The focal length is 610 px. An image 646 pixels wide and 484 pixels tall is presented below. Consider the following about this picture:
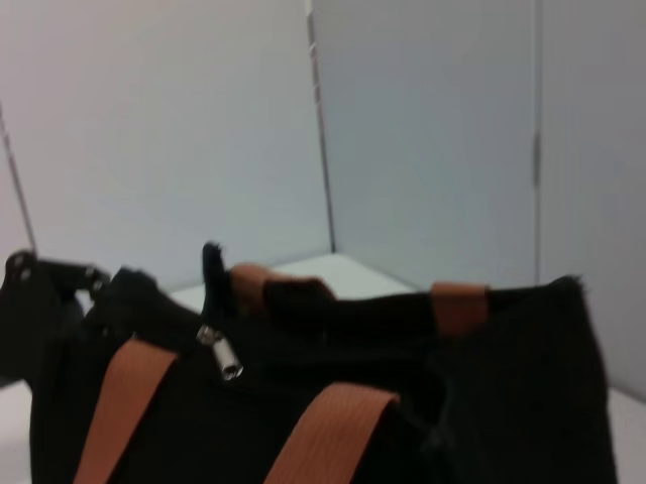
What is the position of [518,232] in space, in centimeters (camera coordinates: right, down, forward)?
(18.7, -1.1, 61.0)

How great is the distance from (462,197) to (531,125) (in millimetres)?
127

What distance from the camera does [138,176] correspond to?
0.789 metres

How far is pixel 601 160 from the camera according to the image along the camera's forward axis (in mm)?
507

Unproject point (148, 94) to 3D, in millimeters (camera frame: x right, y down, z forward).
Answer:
(-227, -188, 772)

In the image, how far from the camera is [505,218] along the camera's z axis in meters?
0.620

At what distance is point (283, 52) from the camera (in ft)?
2.738

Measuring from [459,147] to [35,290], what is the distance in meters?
0.443

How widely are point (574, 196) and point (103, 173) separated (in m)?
0.550

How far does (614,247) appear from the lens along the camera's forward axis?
1.698 feet

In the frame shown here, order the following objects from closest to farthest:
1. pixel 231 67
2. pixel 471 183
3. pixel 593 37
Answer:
pixel 593 37 → pixel 471 183 → pixel 231 67

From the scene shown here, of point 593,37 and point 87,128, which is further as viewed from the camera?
point 87,128

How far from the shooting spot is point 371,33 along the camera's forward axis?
2.408ft

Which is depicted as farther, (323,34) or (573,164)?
(323,34)

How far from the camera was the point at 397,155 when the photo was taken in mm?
753

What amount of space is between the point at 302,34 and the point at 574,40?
0.431 metres

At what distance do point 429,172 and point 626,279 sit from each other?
258mm

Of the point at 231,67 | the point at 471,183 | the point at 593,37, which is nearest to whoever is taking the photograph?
the point at 593,37

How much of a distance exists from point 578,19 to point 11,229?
64.7 centimetres

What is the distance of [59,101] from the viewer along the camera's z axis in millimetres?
728

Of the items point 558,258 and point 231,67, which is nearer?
point 558,258

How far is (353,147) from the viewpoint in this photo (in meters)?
0.833

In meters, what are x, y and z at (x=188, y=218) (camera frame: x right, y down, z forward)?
(-0.192, -0.034, 0.830)
